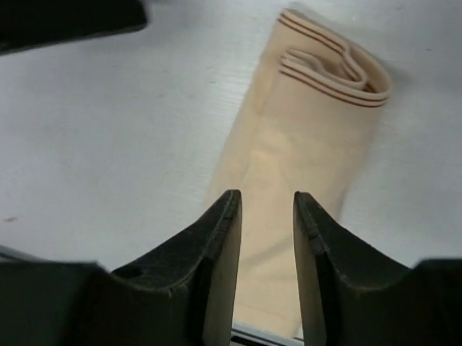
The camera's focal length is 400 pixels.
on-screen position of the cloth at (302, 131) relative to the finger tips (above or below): Above.
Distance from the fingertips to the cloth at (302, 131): 10.7 centimeters.
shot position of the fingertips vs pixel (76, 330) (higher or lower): Higher.
